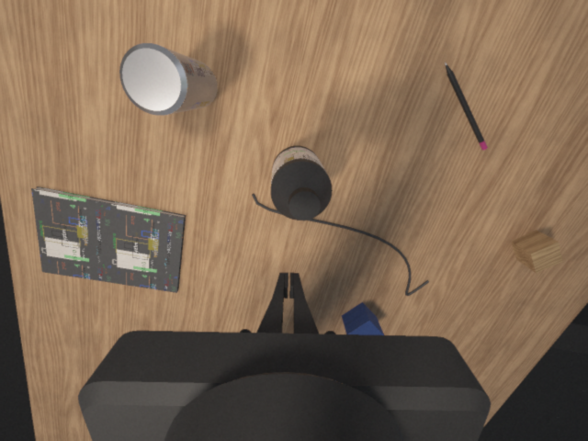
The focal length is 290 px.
The book — depth?
Approximately 42.0 cm
The cube seen at [361, 322] or the bottle: which one is nearer the fingertips?
The bottle
How do I get my jaws over to the can? Need all three directions.
Left 9.9 cm, then up 12.0 cm, then forward 9.9 cm
how much left or right till im lined up with the book
Left 26.8 cm
